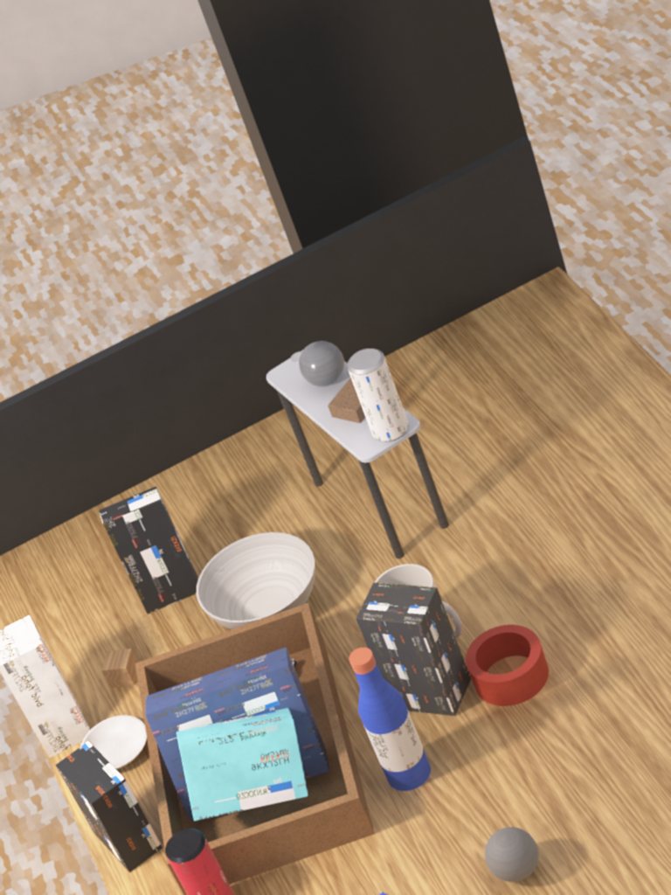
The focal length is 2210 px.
[request] real length of the bowl at column 256, row 579?
[reply] I'd say 0.18 meters.
[request] open gripper how much for the ball at column 511, row 854?
[reply] I'd estimate 0.07 meters.
[request] Planning a pinch grasp on the bowl at column 256, row 579: how wide is it?
[reply] About 0.12 meters, judging by the image.
